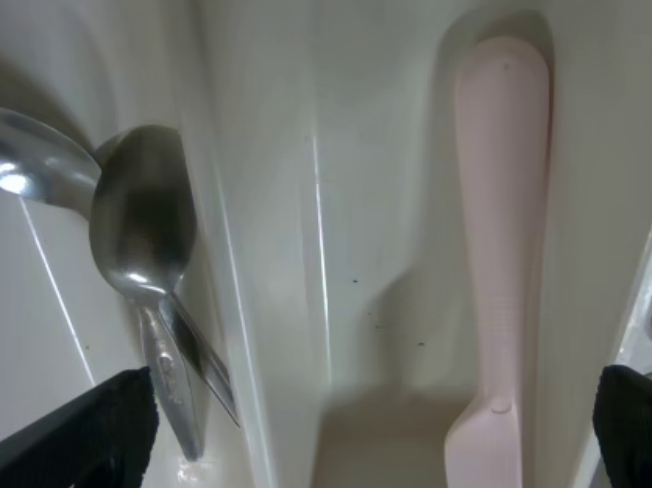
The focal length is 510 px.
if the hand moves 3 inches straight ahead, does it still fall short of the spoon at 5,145 Nope
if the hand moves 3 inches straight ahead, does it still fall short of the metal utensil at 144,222 Nope
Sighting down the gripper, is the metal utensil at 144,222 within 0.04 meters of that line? Nope
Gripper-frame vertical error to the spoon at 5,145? You'd move 1.4 inches up.
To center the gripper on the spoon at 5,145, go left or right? For the spoon at 5,145, it's left.
